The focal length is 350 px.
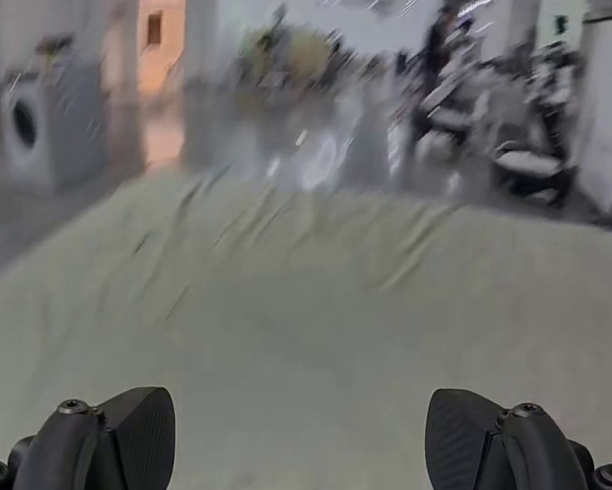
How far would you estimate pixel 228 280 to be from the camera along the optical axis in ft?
2.176

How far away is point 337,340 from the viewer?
551mm

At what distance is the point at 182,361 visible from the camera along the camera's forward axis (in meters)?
0.489

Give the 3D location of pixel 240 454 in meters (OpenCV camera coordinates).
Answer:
(-0.077, 0.251, 0.374)

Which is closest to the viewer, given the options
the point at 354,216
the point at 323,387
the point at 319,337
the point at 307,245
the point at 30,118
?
the point at 323,387

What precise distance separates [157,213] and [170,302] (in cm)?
37.7

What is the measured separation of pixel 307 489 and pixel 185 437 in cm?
16.1

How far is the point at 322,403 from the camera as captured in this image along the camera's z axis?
17.56 inches

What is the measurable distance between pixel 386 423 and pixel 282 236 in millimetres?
502

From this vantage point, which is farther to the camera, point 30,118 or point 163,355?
point 30,118

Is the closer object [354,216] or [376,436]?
[376,436]

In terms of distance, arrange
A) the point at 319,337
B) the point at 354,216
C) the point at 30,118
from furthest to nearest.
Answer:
the point at 30,118 → the point at 354,216 → the point at 319,337

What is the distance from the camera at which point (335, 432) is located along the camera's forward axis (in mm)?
409

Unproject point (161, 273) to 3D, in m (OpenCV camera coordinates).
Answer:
(-0.288, 0.057, 0.671)

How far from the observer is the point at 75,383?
0.423 meters

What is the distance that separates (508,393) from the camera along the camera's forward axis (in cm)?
45.8

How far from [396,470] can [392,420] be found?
0.074 m

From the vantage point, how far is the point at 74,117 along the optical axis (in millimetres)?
2061

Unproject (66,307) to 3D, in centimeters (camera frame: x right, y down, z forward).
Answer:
(-44.3, 12.0, 55.5)

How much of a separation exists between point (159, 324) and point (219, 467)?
0.889ft

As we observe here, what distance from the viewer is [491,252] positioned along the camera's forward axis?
2.717 ft

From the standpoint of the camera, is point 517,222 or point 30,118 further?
point 30,118

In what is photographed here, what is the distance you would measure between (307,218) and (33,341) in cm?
68.4
